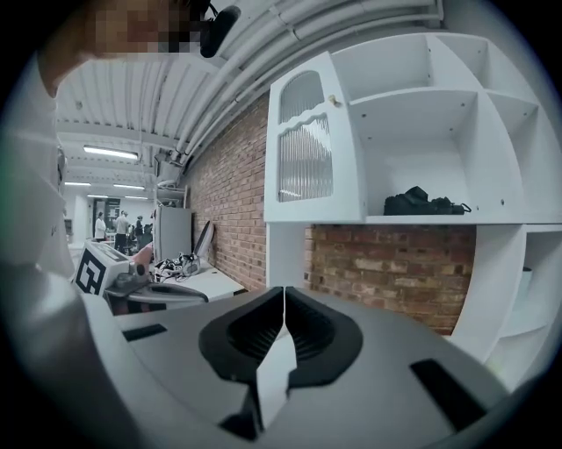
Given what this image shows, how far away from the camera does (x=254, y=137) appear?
1026mm

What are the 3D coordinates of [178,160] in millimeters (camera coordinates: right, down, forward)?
(-2120, -1275, 2120)

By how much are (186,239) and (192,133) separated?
166.7 centimetres

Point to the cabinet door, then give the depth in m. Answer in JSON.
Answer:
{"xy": [304, 148], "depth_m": 0.352}

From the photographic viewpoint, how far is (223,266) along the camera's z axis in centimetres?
129.5

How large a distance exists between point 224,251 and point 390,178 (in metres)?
1.402

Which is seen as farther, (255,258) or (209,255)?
(209,255)

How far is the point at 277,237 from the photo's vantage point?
1.562ft

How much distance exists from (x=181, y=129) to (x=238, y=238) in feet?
7.740

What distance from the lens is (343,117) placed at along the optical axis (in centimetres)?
26.4

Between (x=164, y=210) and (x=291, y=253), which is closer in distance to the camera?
(x=291, y=253)

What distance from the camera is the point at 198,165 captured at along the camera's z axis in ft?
6.614

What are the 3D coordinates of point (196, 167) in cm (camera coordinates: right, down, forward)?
(-163.8, -103.4, 212.0)

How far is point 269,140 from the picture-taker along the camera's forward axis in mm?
437

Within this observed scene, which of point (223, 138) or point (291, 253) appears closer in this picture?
point (291, 253)

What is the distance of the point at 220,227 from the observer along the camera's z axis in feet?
4.351

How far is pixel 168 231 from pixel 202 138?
1461 millimetres

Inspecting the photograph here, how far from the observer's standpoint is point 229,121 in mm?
1381
